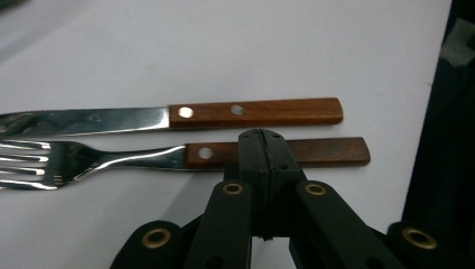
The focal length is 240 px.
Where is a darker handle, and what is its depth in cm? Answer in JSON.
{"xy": [300, 112], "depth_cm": 13.6}
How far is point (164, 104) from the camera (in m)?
0.14
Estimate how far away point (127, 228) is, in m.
0.11
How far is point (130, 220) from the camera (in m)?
0.11
